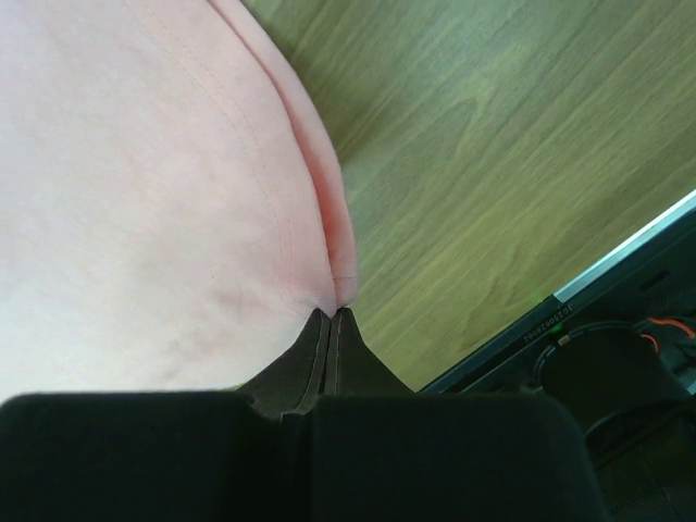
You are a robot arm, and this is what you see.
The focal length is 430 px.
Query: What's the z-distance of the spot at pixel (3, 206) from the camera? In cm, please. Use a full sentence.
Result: The spot at pixel (3, 206) sits 19.7 cm from the camera.
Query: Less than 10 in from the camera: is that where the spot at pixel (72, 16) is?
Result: yep
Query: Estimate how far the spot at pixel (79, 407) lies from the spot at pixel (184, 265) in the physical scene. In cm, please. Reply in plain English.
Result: Straight-line distance, the spot at pixel (184, 265) to the spot at pixel (79, 407): 19.3 cm.
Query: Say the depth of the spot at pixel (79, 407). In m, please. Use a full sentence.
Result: The distance between the lens and the spot at pixel (79, 407) is 0.034 m.
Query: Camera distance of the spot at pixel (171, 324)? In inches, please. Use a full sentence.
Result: The z-distance from the camera to the spot at pixel (171, 324) is 9.2 in.
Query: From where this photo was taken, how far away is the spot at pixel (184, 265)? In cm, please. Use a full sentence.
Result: Relative to the camera, the spot at pixel (184, 265) sits at a depth of 21.6 cm.
